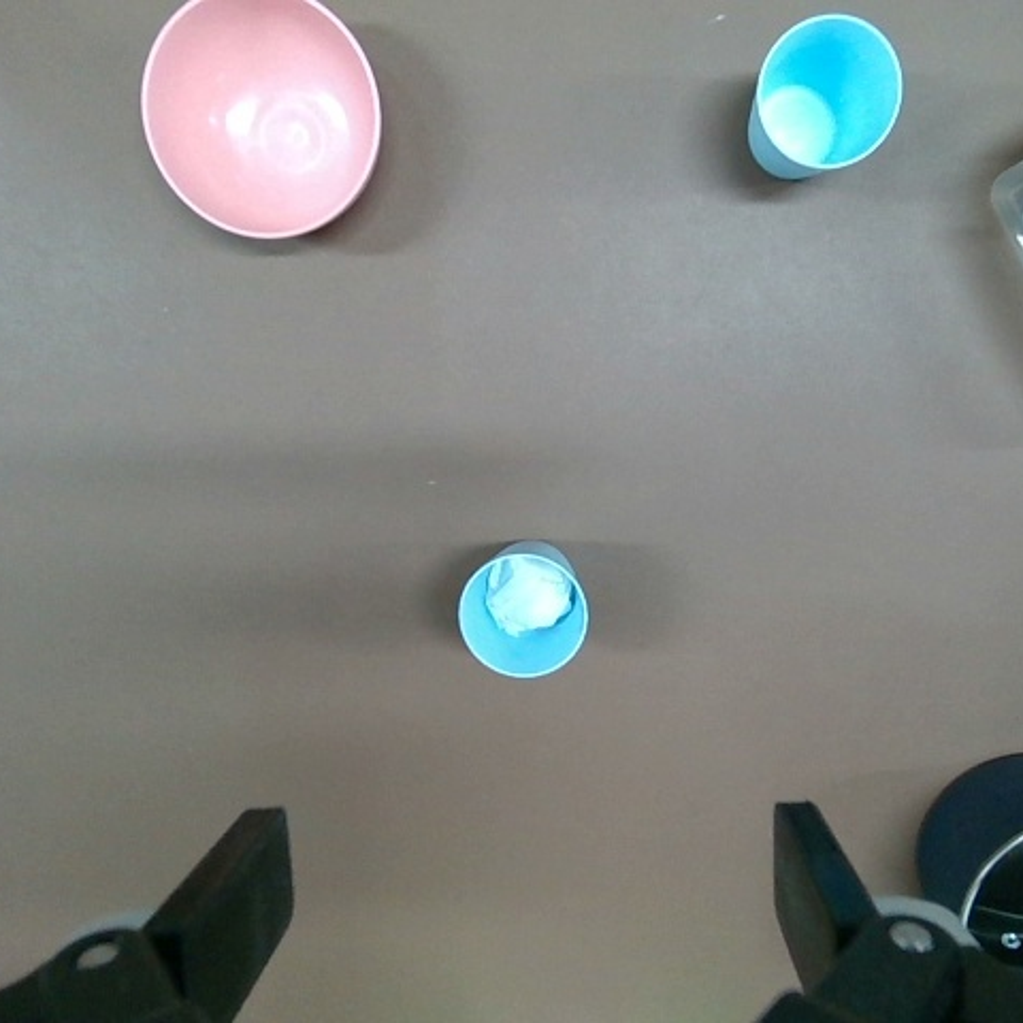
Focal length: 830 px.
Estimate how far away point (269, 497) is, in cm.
55.9
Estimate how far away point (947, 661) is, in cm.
58.1
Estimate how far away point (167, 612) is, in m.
0.576
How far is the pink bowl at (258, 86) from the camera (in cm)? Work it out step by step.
Real size ≈ 13.4 cm
Edge pixels: (143, 119), (380, 119)
Size in the image = 380 - 143 = 237 px
Distance = focal length * real size / size in the image = 830 * 13.4 / 237 = 46.9 cm
